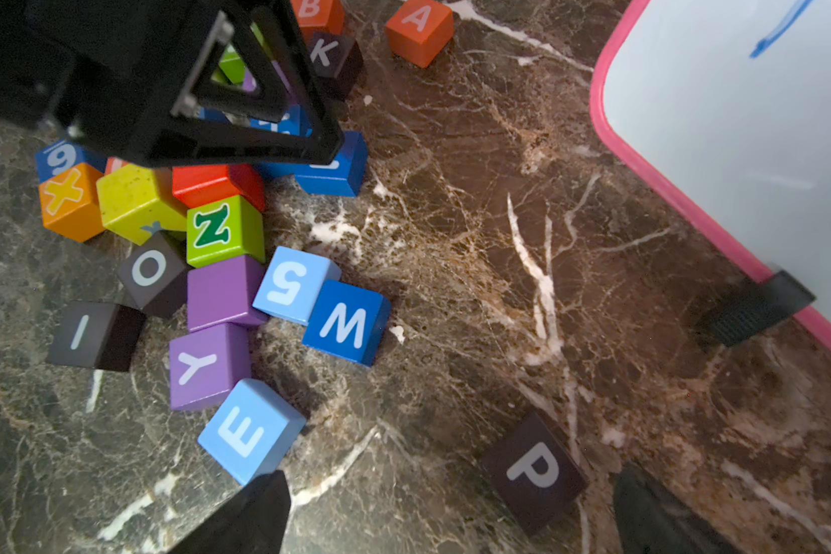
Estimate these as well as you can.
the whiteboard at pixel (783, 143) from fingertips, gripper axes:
4in right, 3in up, 2in forward
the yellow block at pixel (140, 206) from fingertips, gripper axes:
6in left, 2in up, 4in forward
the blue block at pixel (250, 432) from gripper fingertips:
4in
